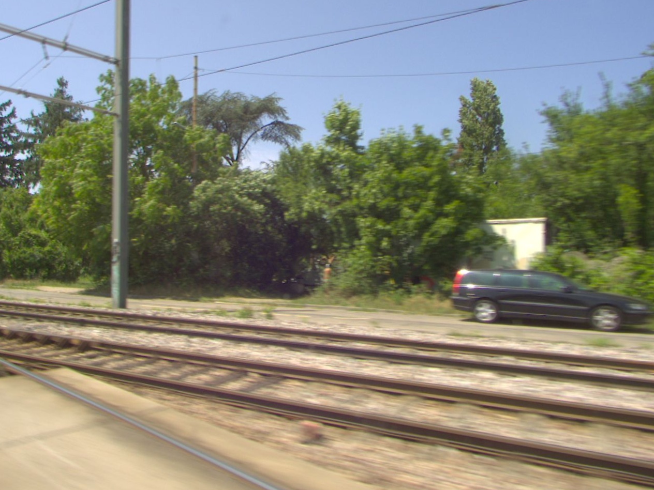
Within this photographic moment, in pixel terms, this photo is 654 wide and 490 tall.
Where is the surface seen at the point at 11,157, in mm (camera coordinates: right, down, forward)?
(-36319, -9730, 54912)

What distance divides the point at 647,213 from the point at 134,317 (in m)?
17.5

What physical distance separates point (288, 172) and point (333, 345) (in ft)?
56.9

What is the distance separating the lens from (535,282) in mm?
14899

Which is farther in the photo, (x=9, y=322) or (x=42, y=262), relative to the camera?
(x=42, y=262)

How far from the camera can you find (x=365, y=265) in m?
19.6

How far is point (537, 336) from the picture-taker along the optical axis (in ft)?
39.8

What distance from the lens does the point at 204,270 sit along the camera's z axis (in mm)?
22872

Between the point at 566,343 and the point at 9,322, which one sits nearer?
the point at 566,343

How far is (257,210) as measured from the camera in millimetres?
23104

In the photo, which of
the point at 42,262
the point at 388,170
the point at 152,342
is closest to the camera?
the point at 152,342

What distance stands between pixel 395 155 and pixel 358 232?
344cm

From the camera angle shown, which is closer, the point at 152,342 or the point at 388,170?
the point at 152,342

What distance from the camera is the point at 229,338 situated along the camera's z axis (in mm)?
10005

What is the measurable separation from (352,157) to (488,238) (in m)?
6.55

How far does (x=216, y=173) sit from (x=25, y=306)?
1141cm

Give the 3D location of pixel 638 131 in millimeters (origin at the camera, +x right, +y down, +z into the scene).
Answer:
(10565, -3743, 18781)

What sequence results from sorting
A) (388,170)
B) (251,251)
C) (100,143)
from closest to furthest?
(388,170)
(100,143)
(251,251)

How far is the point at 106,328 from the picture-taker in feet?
37.9

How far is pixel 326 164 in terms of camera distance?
22.1 metres

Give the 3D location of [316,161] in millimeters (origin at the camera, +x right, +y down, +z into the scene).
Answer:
(-473, -3492, 22178)

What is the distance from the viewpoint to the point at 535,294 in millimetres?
13769

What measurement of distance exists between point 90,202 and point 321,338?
57.6 ft
